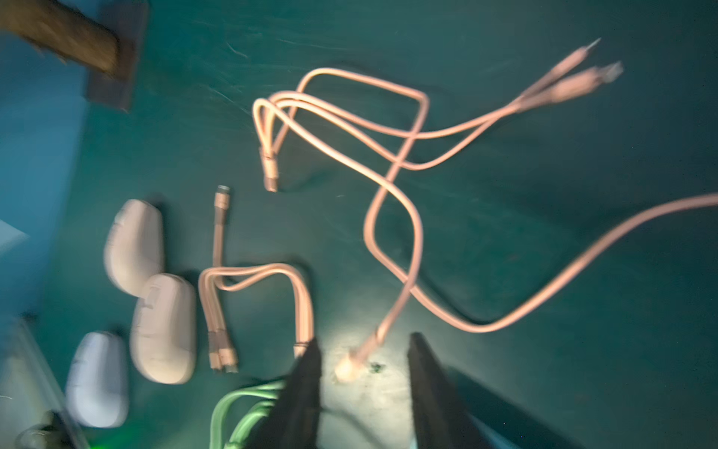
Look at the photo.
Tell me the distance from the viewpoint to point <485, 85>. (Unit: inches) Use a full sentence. Relative to the camera, point <485, 85> sits at a depth of 6.8 inches.
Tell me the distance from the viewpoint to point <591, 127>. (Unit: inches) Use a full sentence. Relative to the camera, point <591, 127> sits at a depth of 5.8 inches.
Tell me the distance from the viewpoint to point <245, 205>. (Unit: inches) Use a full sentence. Relative to the camera, point <245, 205> sits at a depth of 10.1 inches.
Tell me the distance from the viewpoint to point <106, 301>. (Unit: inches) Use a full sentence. Relative to the camera, point <106, 301> sits at a depth of 14.3 inches.
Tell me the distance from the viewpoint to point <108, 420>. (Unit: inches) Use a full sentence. Relative to the camera, point <108, 420> sits at a depth of 12.3 inches.
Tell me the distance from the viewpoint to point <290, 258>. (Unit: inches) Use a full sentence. Relative to the camera, point <290, 258> sits at a depth of 9.1 inches.
